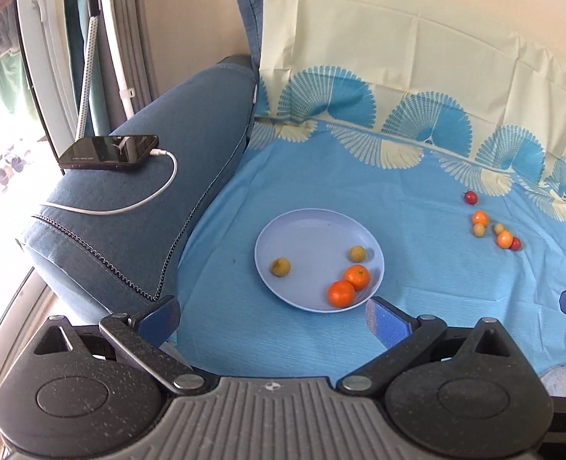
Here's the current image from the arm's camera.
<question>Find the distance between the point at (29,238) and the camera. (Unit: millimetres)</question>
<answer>231 mm.</answer>
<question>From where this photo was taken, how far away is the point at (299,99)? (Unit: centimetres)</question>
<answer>67.7 cm.</answer>
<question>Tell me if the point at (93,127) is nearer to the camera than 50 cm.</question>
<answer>No.</answer>
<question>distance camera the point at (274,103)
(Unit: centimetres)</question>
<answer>68.6 cm.</answer>
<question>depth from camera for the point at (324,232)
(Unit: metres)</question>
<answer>0.472 m.</answer>
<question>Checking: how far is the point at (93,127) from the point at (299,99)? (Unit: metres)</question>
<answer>0.642 m.</answer>
